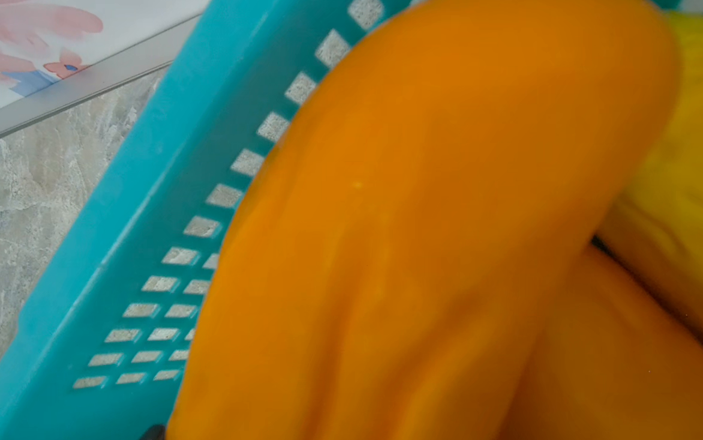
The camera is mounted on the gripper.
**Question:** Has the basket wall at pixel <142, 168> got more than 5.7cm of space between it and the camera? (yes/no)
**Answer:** yes

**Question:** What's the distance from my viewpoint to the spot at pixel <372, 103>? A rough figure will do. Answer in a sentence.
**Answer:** The range from the camera to the spot at pixel <372, 103> is 6cm.

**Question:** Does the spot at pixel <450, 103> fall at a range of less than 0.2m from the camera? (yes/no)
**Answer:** yes

